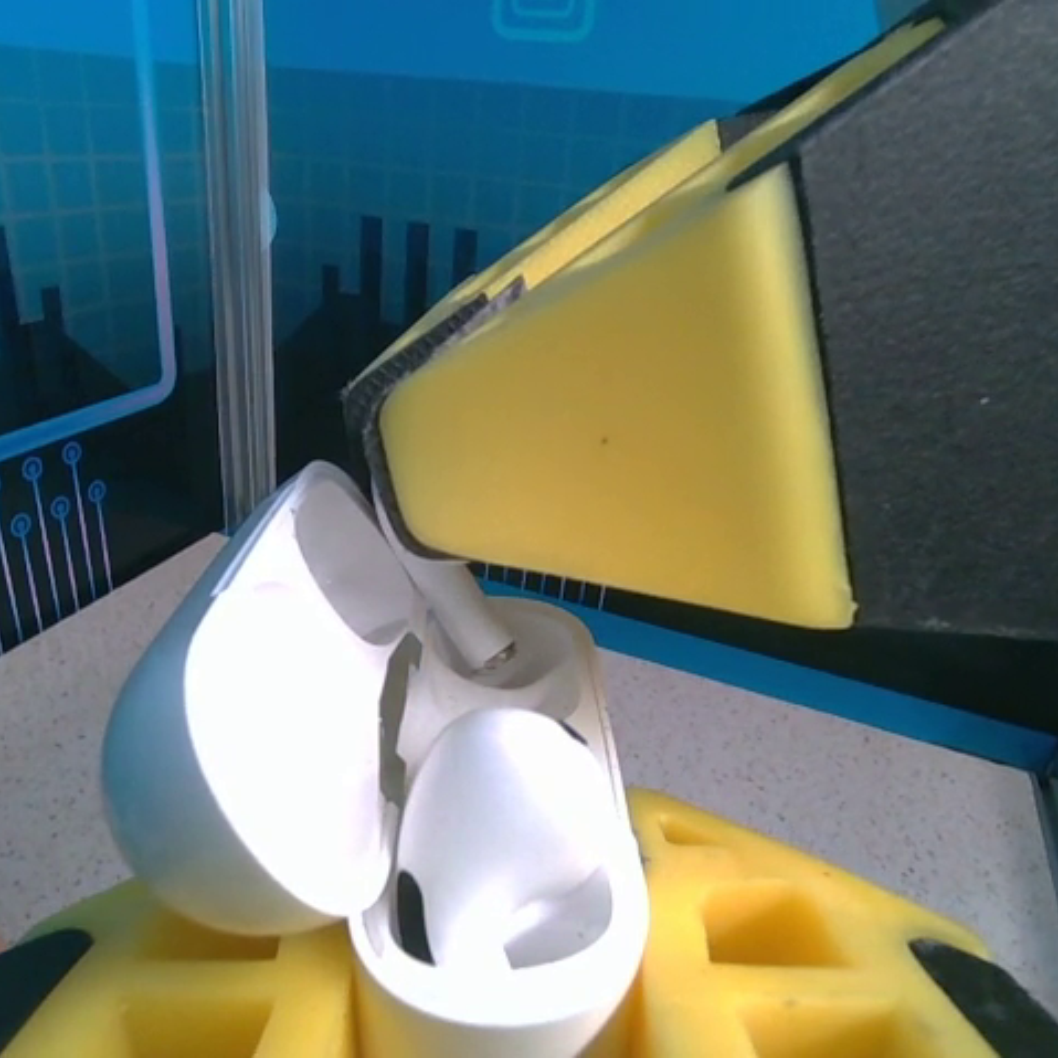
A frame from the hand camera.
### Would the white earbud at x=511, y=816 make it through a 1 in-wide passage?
yes

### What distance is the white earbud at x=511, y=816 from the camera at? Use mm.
Somewhere near 56 mm.

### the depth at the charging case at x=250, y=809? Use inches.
The charging case at x=250, y=809 sits about 1.9 in away.

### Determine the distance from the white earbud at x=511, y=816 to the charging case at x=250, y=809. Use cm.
I'd say 1.7 cm.

